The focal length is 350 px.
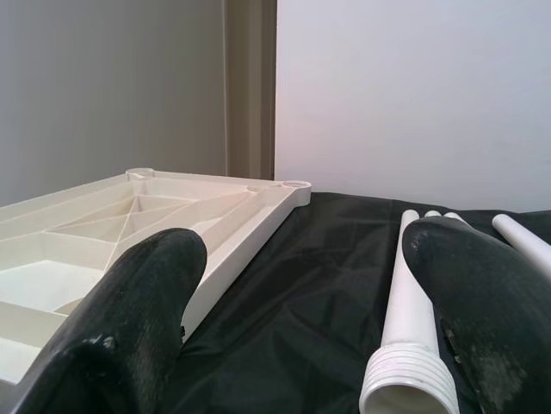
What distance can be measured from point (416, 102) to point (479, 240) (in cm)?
57.5

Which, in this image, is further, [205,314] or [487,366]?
[205,314]

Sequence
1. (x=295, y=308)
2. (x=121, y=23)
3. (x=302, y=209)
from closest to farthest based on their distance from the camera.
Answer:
(x=295, y=308)
(x=302, y=209)
(x=121, y=23)

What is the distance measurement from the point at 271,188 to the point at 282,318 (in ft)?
0.972

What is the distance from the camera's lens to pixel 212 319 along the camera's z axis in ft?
0.899

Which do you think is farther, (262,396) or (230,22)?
(230,22)

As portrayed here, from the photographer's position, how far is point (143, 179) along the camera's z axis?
518 mm

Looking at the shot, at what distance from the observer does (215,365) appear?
0.228m

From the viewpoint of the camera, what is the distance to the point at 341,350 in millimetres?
239

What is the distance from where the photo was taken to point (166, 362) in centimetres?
7.1

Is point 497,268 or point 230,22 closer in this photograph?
point 497,268

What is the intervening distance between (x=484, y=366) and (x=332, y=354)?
182 millimetres

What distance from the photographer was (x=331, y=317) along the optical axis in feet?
0.899

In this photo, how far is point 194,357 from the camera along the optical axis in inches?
9.28

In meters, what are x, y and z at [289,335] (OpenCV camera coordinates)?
(0.011, 0.098, 0.257)

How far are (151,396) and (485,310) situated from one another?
67 mm

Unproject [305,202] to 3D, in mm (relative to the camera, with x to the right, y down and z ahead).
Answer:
(52, -2, 597)

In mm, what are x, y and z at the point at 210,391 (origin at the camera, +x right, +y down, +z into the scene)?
(-39, 112, 206)

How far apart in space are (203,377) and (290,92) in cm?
53.9

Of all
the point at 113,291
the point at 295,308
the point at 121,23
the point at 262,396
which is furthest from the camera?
the point at 121,23

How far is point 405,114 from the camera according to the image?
59.5 cm

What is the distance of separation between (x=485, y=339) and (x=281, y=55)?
0.652 meters

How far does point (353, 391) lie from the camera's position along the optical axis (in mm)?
200
